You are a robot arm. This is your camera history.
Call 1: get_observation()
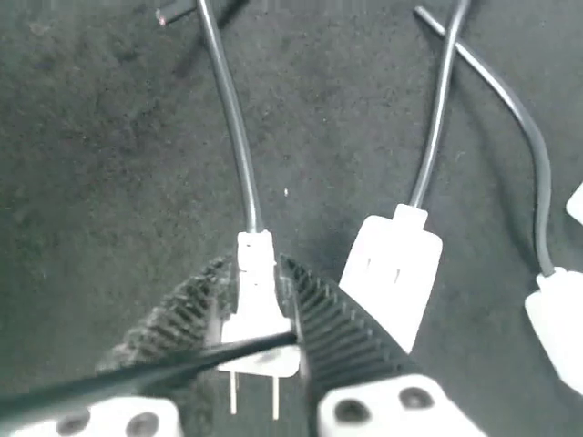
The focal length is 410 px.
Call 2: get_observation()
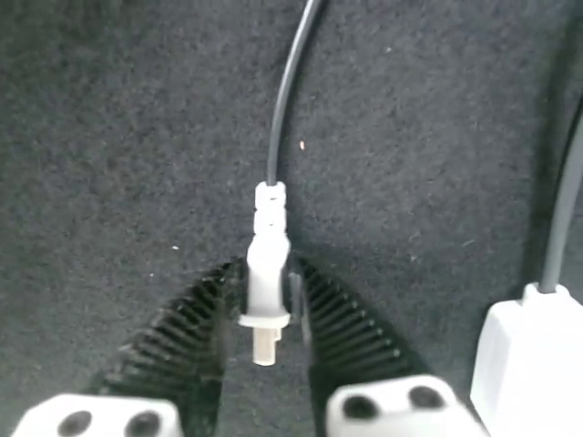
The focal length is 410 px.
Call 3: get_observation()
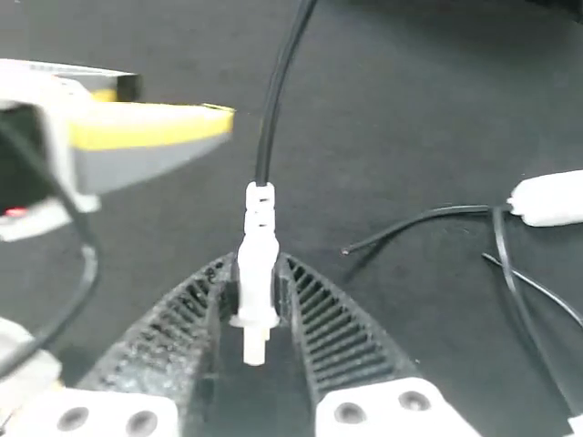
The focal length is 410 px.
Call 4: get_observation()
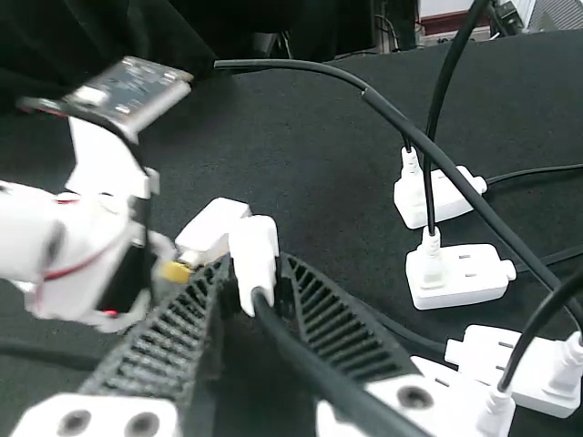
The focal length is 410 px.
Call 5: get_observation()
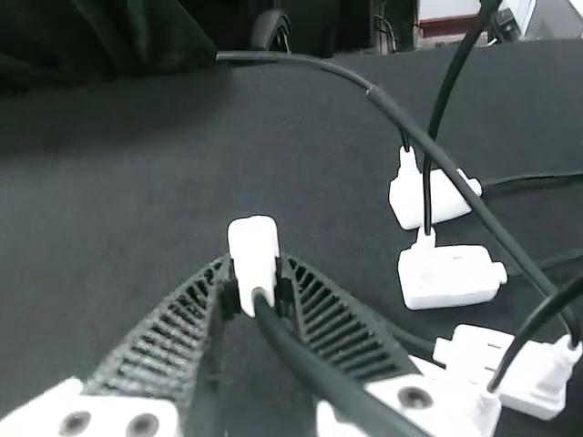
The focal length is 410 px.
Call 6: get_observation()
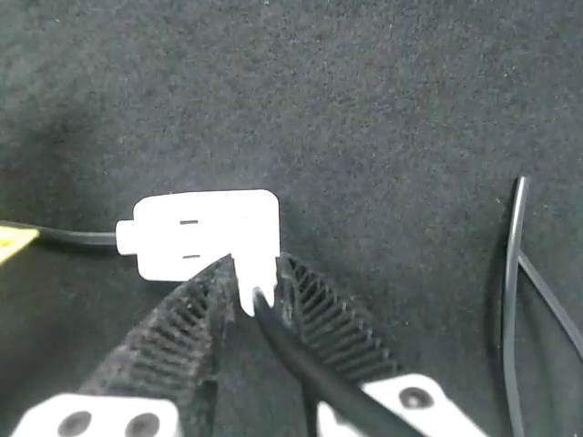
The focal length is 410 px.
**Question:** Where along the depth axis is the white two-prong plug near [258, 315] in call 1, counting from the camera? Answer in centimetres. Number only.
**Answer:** 12.0

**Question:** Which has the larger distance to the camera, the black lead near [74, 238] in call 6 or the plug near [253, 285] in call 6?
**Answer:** black lead

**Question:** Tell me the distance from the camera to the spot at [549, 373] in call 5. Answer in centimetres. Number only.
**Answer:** 17.9

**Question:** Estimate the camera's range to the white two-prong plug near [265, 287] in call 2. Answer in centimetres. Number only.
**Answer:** 11.8

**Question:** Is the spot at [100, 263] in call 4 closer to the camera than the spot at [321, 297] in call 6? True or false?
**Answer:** false

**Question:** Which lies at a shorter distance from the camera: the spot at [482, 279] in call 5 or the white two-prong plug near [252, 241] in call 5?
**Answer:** white two-prong plug near [252, 241] in call 5

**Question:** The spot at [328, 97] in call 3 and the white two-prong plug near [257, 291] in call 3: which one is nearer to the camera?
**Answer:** white two-prong plug near [257, 291] in call 3

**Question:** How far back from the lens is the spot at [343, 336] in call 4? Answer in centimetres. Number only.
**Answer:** 9.8

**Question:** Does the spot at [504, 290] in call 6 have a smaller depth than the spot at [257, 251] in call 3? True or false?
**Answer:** false

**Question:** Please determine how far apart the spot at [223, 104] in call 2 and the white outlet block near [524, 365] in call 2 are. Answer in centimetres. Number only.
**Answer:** 12.0

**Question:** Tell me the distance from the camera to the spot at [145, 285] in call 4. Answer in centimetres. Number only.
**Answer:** 19.5

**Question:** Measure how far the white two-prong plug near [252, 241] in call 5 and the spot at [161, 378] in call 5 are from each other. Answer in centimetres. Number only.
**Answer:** 5.2

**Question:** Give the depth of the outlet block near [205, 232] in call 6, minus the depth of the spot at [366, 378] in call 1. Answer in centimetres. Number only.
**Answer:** 5.6

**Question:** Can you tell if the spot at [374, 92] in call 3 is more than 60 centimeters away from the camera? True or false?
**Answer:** false

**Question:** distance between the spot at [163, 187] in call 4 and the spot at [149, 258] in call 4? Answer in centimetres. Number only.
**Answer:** 16.5

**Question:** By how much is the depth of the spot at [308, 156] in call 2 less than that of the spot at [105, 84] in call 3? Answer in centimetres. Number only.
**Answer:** 6.7

